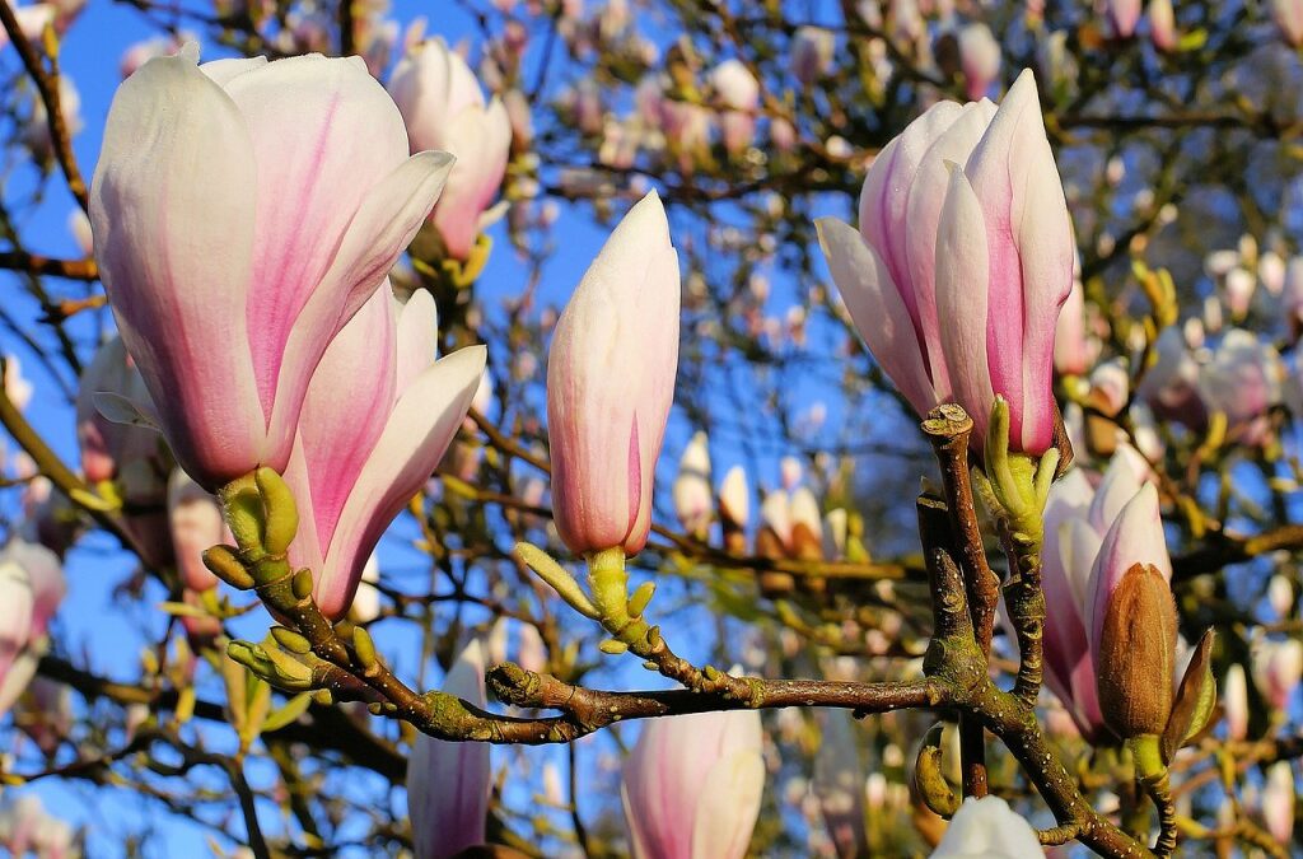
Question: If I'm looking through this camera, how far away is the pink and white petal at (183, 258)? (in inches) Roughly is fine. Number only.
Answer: 13

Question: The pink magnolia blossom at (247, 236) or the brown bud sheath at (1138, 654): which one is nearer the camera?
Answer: pink magnolia blossom

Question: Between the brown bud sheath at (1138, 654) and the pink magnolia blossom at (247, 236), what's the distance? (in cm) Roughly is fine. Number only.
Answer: 21

